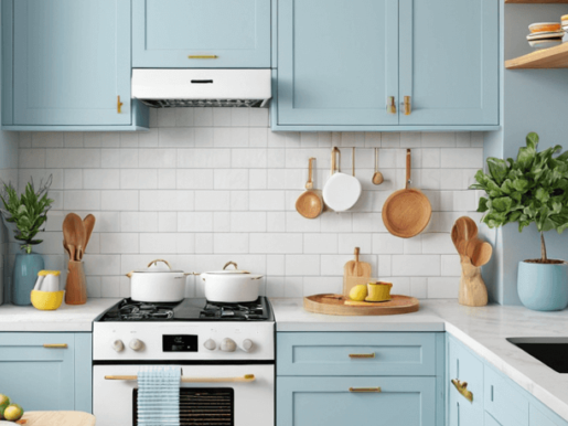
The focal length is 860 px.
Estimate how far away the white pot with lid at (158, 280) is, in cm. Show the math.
Edge pixels: (126, 274), (192, 274)
Physical span ≈ 25.7 cm
Apparent span = 192 − 126 = 66 px
Depth = focal length × physical span / apparent span = 860 × 25.7 / 66 = 334.9 cm
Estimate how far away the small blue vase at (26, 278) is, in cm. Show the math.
Edge pixels: (30, 252), (23, 306)
Physical span ≈ 21.4 cm
Apparent span = √((30 − 23)² + (306 − 252)²) = 54 px
Depth = focal length × physical span / apparent span = 860 × 21.4 / 54 = 340.8 cm
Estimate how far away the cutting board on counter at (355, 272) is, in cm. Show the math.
Edge pixels: (358, 246), (345, 297)
Physical span ≈ 21.7 cm
Apparent span = √((358 − 345)² + (297 − 246)²) = 53 px
Depth = focal length × physical span / apparent span = 860 × 21.7 / 53 = 352.1 cm
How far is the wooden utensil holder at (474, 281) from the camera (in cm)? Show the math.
Edge pixels: (467, 257), (467, 306)
Physical span ≈ 19.3 cm
Apparent span = 306 − 257 = 49 px
Depth = focal length × physical span / apparent span = 860 × 19.3 / 49 = 338.7 cm
